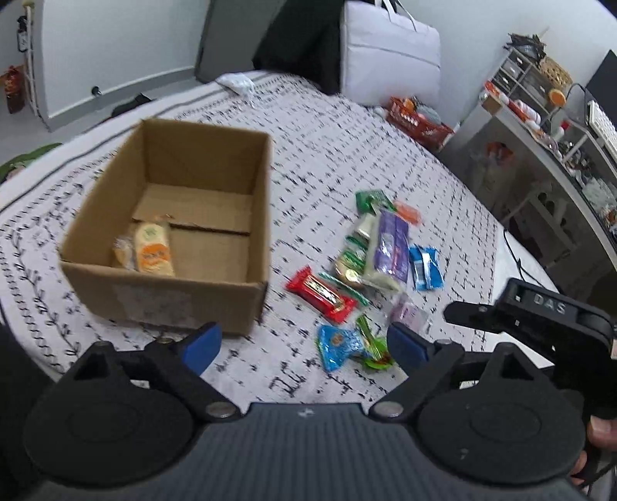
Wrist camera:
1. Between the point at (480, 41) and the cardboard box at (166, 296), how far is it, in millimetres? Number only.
1111
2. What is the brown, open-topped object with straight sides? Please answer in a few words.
A cardboard box
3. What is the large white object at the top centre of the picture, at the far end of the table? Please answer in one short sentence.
It is a large white bag with handles.
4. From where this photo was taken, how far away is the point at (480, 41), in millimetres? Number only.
616
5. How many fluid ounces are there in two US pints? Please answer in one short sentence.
There are 32 US fluid ounces in two US pints.
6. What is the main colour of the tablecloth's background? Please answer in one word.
White
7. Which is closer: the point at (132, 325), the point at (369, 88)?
point at (132, 325)
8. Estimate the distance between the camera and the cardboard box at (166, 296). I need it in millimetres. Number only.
179
